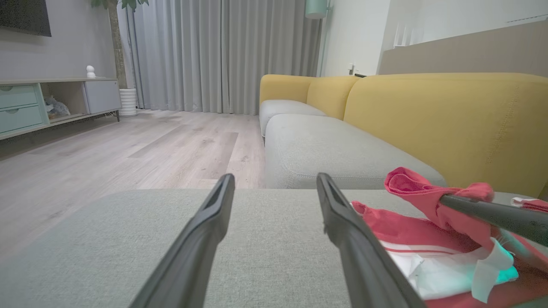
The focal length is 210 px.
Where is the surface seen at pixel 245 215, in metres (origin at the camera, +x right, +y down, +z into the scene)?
(-0.046, 0.083, 0.330)

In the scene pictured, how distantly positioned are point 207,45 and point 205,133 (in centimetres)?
187.0

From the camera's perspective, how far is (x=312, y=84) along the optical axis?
2589 millimetres

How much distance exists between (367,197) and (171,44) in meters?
3.86

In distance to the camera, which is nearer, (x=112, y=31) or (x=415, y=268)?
(x=415, y=268)

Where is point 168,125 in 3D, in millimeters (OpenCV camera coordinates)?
(-1265, -453, 2492)

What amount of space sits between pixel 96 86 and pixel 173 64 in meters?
1.52

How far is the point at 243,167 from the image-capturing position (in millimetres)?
1482

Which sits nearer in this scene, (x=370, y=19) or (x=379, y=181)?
(x=379, y=181)

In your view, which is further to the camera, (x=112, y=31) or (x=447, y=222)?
(x=112, y=31)

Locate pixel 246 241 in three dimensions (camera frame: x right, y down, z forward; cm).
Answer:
(-3.6, 10.3, 27.4)

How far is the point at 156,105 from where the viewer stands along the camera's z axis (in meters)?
3.51

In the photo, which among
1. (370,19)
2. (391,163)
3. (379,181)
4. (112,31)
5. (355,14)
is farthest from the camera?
(112,31)

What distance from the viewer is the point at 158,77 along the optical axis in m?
3.37

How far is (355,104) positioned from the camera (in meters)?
1.47

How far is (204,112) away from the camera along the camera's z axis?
11.780ft

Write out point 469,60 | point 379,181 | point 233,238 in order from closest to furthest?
point 233,238 < point 379,181 < point 469,60

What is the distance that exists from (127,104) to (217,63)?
147.4 centimetres

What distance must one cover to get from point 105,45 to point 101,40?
8.9 cm

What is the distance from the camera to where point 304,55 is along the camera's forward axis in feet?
11.32

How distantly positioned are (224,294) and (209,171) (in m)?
1.23

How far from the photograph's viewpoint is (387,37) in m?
1.67

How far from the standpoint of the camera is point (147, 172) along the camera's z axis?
1293 mm
